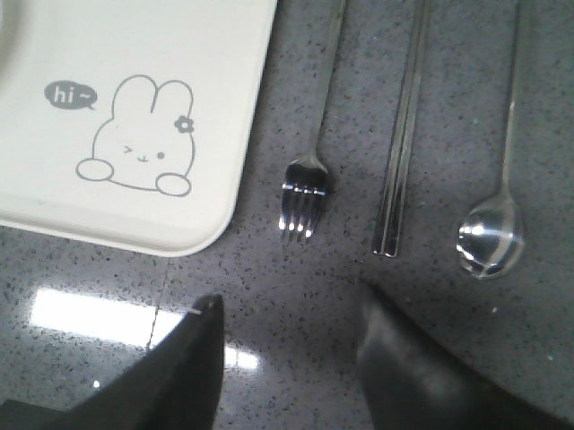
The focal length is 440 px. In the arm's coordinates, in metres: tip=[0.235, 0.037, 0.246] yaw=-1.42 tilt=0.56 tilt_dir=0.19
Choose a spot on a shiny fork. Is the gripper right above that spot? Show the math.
Shiny fork: at (303, 193)
Spot straight below the gripper: (300, 308)
Gap right in the picture ≈ 0.004 m
Gap up in the picture ≈ 0.065 m
Picture right, in the arm's axes = (cos(yaw), sin(yaw)) = (cos(-1.42), sin(-1.42)) = (0.150, -0.989)
Picture up, in the arm's axes = (-sin(yaw), cos(yaw)) = (0.989, 0.150)
Move = gap right × picture right + gap up × picture up = 0.004 × (0.150, -0.989) + 0.065 × (0.989, 0.150) = (0.065, 0.006) m
New position = tip + move = (0.235, 0.037) + (0.065, 0.006) = (0.300, 0.043) m
Distance to move = √(0.065² + 0.006²) = 0.065 m
Lined up (within 0.02 m)? 0.065 ≥ 0.02, so no
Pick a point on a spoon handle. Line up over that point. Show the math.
Spoon handle: at (517, 82)
Spot straight below the gripper: (300, 308)
Gap right in the picture ≈ 0.136 m
Gap up in the picture ≈ 0.133 m
Picture right, in the arm's axes = (cos(yaw), sin(yaw)) = (cos(-1.42), sin(-1.42)) = (0.150, -0.989)
Picture up, in the arm's axes = (-sin(yaw), cos(yaw)) = (0.989, 0.150)
Move = gap right × picture right + gap up × picture up = 0.136 × (0.150, -0.989) + 0.133 × (0.989, 0.150) = (0.152, -0.115) m
New position = tip + move = (0.235, 0.037) + (0.152, -0.115) = (0.387, -0.078) m
Distance to move = √(0.152² + (-0.115)²) = 0.191 m
Lined up to begin with (within 0.02 m)? 0.191 ≥ 0.02, so no
